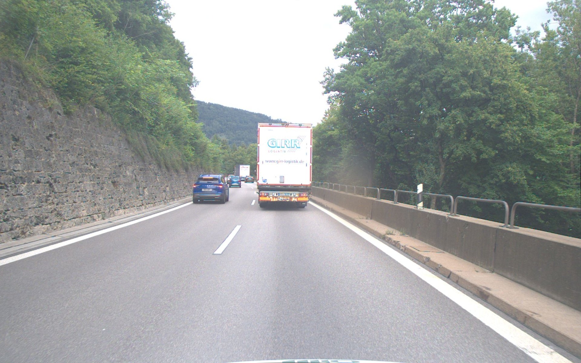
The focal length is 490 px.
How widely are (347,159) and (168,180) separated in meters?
26.8

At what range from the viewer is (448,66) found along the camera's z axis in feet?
81.9

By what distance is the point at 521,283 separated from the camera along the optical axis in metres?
6.90

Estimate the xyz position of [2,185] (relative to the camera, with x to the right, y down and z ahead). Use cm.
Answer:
(-651, 15, 1087)

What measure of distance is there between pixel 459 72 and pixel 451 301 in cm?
1977

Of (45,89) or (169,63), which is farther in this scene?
(169,63)

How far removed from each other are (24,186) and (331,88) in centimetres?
3080

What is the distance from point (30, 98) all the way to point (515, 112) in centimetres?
2183

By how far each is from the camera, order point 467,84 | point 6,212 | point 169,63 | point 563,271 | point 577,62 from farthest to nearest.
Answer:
point 577,62, point 467,84, point 169,63, point 6,212, point 563,271

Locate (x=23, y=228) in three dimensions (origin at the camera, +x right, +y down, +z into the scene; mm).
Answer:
(-6284, 1109, 11277)

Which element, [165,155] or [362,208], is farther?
[165,155]

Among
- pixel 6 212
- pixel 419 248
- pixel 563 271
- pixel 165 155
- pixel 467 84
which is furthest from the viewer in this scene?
pixel 165 155

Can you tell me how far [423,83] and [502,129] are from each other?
4.70m

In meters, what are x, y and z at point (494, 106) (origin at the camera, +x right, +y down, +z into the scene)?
(9.76, -3.38, 23.89)

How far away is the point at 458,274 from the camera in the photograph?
300 inches

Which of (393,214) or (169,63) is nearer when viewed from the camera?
(393,214)

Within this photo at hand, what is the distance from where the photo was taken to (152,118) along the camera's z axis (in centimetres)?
2514

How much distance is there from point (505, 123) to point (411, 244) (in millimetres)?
15843

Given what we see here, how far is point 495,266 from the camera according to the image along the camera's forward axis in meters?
7.85

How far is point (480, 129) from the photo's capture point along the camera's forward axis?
24002mm

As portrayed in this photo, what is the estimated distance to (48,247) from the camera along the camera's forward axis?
34.2 feet

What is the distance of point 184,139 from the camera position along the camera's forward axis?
127 ft

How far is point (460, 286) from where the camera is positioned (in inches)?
283
